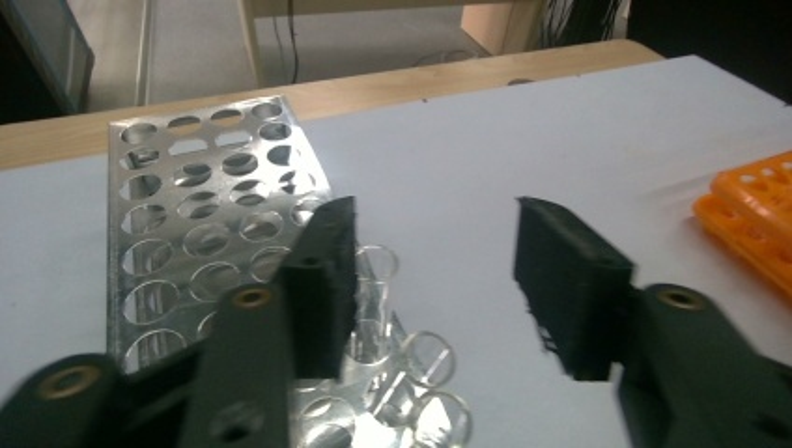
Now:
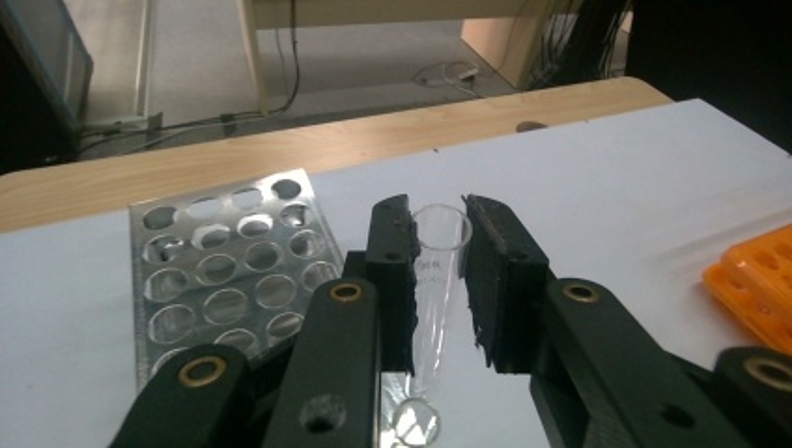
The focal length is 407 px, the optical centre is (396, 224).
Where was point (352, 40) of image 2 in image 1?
[351, 31]
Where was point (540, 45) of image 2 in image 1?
[540, 31]
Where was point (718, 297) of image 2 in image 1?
[708, 227]
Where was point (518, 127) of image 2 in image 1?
[509, 83]
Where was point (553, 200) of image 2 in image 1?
[543, 144]
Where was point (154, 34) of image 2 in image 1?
[154, 29]
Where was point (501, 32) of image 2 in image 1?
[500, 18]
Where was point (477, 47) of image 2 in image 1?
[476, 36]
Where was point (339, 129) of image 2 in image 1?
[329, 86]
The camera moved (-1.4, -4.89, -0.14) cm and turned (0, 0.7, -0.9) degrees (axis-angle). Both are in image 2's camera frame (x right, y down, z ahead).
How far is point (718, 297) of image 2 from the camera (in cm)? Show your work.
Same point in image 1: (708, 227)
Lens distortion: small
Without the rotation = (708, 227) rotated by (0, -0.7, 0.9) degrees = (700, 232)
Disparity in y = 232 − 297 = -65 px
Pixels from centre = 232 − 224 = 8 px
Depth = (focal length × move down − pixels from centre × move ahead) / disparity = (407 × (-4.89) − 8 × (-0.14)) / (-65) = (-1990.23 − (-1.12)) / (-65) = -1989.11 / (-65) = 30.6 cm
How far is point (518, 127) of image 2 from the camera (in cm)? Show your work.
Same point in image 1: (509, 83)
Lens distortion: small
Without the rotation = (509, 83) rotated by (0, -0.7, 0.9) degrees = (506, 85)
Disparity in y = 85 − 127 = -42 px
Pixels from centre = 85 − 224 = -139 px
Depth = (focal length × move down − pixels from centre × move ahead) / disparity = (407 × (-4.89) − (-139) × (-0.14)) / (-42) = (-1990.23 − 19.46) / (-42) = -2009.69 / (-42) = 47.8 cm
